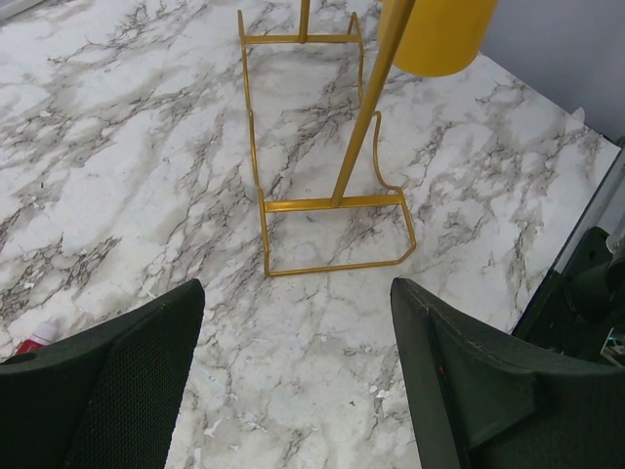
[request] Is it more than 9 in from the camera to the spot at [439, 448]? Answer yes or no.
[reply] No.
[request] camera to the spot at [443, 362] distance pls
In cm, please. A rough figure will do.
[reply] 9 cm.
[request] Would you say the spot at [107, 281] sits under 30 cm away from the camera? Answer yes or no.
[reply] No.
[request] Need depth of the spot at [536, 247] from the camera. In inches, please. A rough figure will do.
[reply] 18 in.
